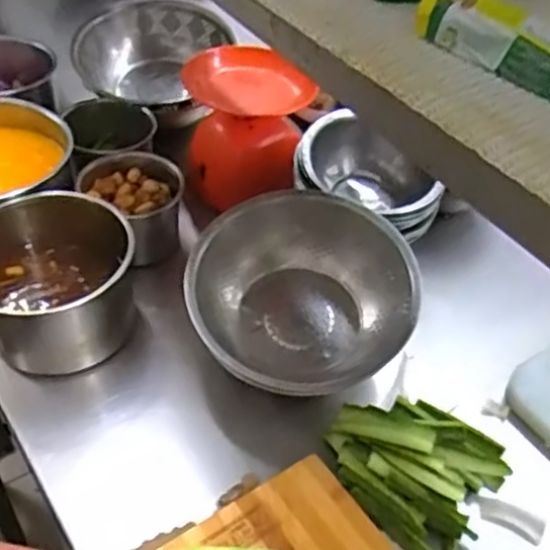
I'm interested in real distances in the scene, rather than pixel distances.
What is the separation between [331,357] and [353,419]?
78 mm

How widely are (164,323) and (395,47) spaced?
47.5cm

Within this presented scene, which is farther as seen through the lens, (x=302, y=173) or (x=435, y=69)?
(x=302, y=173)

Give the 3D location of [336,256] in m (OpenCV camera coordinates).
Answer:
(0.069, -0.021, 0.777)

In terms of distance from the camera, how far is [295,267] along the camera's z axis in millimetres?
791

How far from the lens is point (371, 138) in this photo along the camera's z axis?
855 millimetres

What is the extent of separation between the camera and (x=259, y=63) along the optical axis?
2.961 ft

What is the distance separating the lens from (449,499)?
645 millimetres

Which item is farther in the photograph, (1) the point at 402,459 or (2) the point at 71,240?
(2) the point at 71,240

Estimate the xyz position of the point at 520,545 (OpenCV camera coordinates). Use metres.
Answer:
(0.234, 0.258, 0.639)

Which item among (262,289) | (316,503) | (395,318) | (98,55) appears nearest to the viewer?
(316,503)

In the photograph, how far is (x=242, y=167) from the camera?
92.7 cm

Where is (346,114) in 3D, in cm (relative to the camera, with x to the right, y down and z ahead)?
(8.8, -19.6, 85.7)

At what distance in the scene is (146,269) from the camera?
86.0 cm

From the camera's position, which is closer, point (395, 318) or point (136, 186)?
point (395, 318)

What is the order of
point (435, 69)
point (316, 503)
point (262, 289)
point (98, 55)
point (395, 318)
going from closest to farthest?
point (435, 69) < point (316, 503) < point (395, 318) < point (262, 289) < point (98, 55)

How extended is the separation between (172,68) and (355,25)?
2.389 feet

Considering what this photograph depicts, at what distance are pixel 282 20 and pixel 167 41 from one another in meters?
0.700

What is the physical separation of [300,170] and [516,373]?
1.118ft

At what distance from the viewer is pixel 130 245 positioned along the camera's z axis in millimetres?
717

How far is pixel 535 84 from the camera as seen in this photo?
1.291ft

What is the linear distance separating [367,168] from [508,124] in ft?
1.658

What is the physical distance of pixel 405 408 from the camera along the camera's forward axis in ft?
2.300
